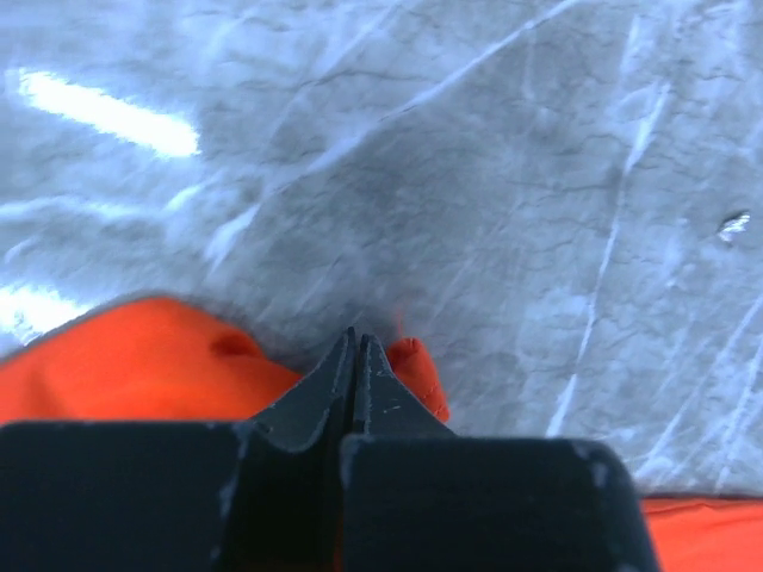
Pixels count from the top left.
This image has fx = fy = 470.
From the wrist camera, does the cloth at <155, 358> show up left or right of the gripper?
Left, I think.

